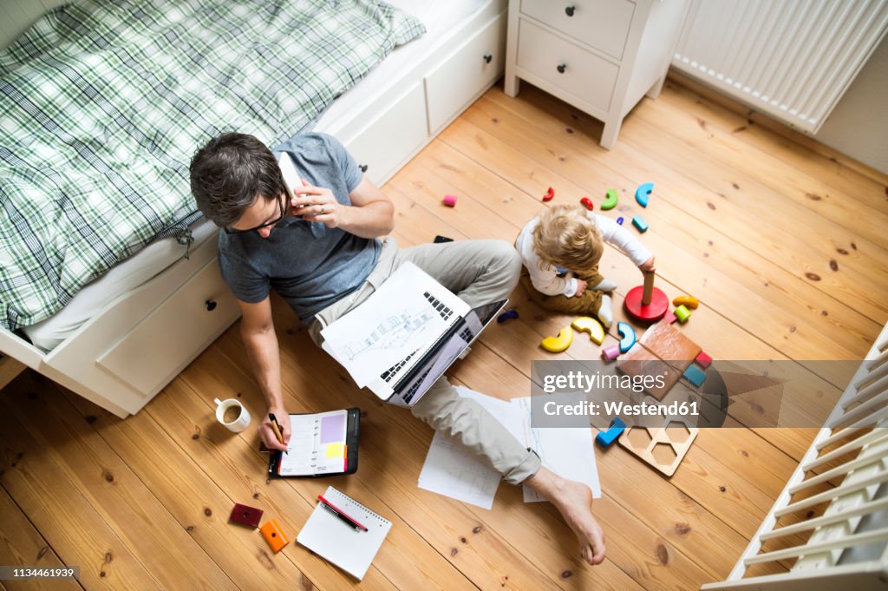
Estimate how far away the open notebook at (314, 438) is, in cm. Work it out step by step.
Edges: (270, 453), (358, 453)
Physical span: about 24.2 cm
Span in the image = 358 - 270 = 88 px
Focal length: about 550 px
Distance from the camera = focal length * physical span / span in the image = 550 * 24.2 / 88 = 151.2 cm
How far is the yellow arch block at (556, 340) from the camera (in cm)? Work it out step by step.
Edges: (542, 348), (573, 330)
Physical span: about 10.7 cm
Span in the image = sqrt((573 - 542)^2 + (348 - 330)^2) = 36 px
Distance from the camera = focal length * physical span / span in the image = 550 * 10.7 / 36 = 163.5 cm
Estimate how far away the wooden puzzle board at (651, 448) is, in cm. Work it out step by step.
Edges: (618, 439), (695, 439)
Physical span: about 21.0 cm
Span in the image = 695 - 618 = 77 px
Distance from the camera = focal length * physical span / span in the image = 550 * 21.0 / 77 = 150.0 cm
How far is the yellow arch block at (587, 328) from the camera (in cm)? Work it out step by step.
Edges: (572, 320), (603, 340)
Physical span: about 11.1 cm
Span in the image = sqrt((603 - 572)^2 + (340 - 320)^2) = 37 px
Distance from the camera = focal length * physical span / span in the image = 550 * 11.1 / 37 = 165.0 cm
